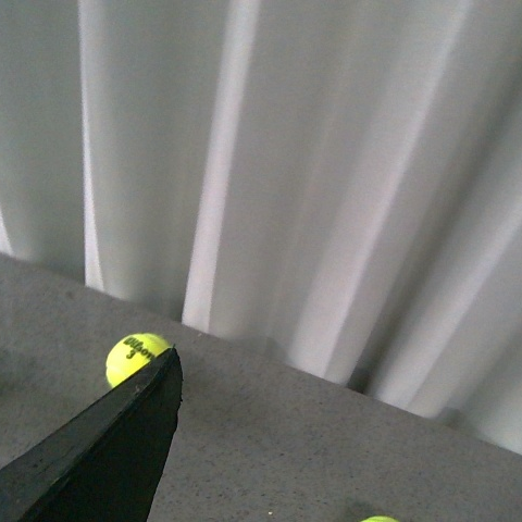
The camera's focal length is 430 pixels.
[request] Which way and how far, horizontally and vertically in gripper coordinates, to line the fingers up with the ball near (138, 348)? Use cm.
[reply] Move 20.8 cm to the left and 24.4 cm down.
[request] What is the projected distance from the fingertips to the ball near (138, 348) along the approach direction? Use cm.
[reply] About 28.6 cm along the axis.
